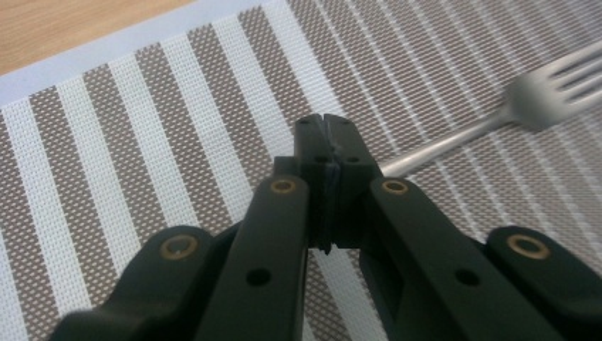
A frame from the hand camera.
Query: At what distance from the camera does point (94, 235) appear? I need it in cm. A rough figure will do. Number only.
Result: 11
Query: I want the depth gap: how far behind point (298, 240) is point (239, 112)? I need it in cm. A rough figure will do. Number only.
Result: 6
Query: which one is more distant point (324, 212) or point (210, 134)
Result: point (210, 134)
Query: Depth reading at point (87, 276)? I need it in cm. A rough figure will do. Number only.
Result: 11
